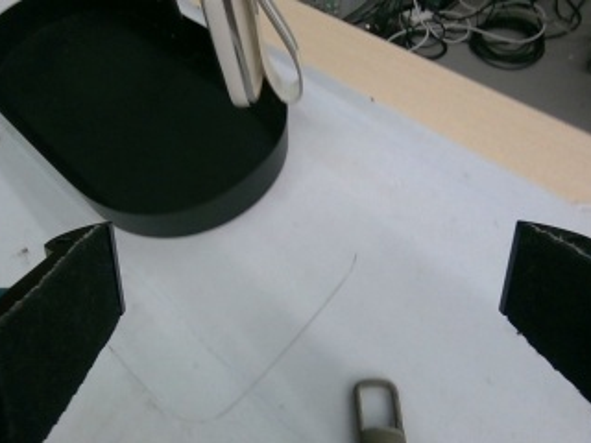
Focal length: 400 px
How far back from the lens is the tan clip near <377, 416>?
19.4 centimetres
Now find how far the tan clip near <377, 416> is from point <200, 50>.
29.4 centimetres
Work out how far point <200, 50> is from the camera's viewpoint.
32.6 centimetres
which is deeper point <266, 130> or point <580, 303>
Point <266, 130>
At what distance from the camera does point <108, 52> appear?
33.9 centimetres
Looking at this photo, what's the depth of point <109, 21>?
36.3 centimetres
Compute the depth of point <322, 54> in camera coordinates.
35.6 centimetres
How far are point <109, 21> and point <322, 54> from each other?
20.2 centimetres
